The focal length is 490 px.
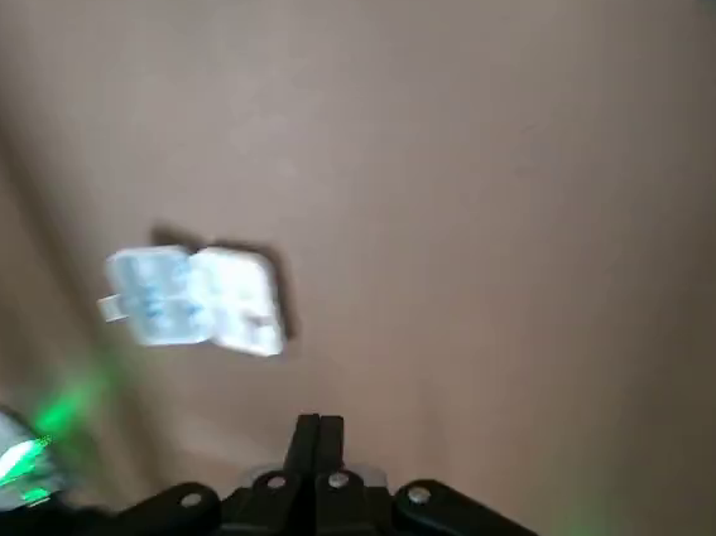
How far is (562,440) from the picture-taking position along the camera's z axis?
0.426 metres

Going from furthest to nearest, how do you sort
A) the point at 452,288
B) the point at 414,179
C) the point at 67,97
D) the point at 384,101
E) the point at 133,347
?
the point at 133,347 > the point at 67,97 > the point at 452,288 > the point at 414,179 > the point at 384,101

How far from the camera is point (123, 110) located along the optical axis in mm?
399

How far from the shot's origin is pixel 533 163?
301mm

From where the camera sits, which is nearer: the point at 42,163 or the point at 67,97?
the point at 67,97

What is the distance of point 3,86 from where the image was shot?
17.13 inches

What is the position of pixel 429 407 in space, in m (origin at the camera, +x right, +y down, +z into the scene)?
(0.068, 0.133, 0.465)

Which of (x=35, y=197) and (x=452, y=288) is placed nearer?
(x=452, y=288)

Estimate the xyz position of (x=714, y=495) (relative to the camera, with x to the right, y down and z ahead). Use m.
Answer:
(0.287, 0.183, 0.397)

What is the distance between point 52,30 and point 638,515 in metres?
0.647

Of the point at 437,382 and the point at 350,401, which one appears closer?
the point at 437,382

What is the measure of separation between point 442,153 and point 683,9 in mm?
141

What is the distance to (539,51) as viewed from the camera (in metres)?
0.266

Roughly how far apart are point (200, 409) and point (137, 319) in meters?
0.157

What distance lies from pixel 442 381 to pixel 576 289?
15.2cm

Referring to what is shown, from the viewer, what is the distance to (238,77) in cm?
34.3

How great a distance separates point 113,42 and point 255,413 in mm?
417

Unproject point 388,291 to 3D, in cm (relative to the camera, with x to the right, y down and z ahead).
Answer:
(2.5, 2.0, 40.2)

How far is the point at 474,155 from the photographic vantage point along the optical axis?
0.312 metres

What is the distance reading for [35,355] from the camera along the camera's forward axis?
73.5 centimetres

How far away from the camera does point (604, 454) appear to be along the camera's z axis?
416 millimetres

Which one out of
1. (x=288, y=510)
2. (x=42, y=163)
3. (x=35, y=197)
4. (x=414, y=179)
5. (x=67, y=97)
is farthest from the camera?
(x=35, y=197)

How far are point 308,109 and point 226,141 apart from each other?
0.080m
